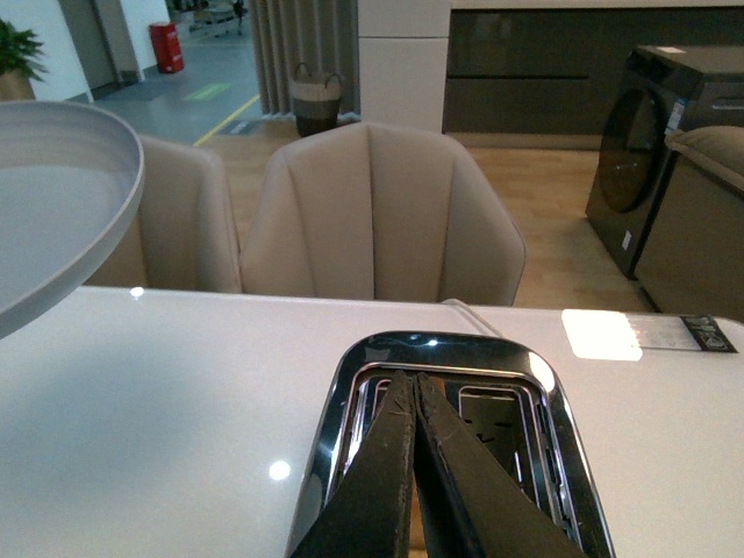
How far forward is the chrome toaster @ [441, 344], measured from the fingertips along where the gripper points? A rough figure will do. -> about 7 inches
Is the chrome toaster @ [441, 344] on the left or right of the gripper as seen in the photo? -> right
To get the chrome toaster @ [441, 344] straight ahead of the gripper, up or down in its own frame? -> down
